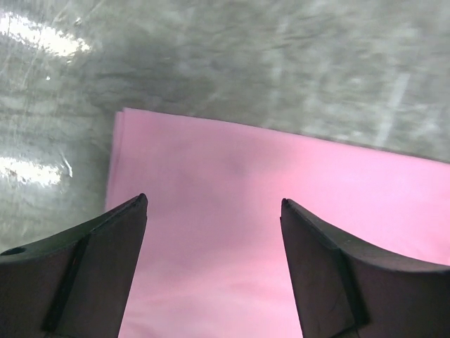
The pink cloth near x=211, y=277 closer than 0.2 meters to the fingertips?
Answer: Yes
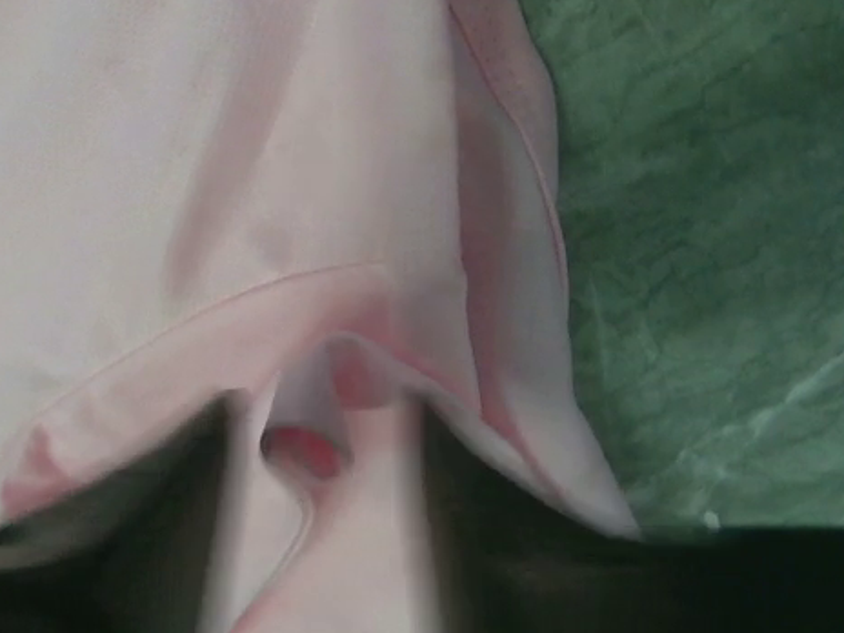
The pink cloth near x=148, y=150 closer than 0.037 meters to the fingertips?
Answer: No
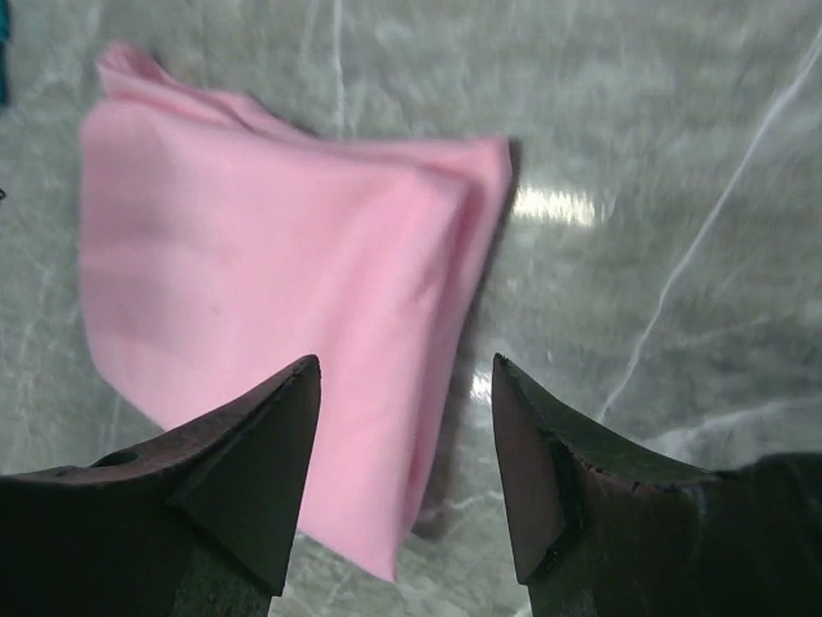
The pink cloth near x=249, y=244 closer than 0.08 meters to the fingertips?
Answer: No
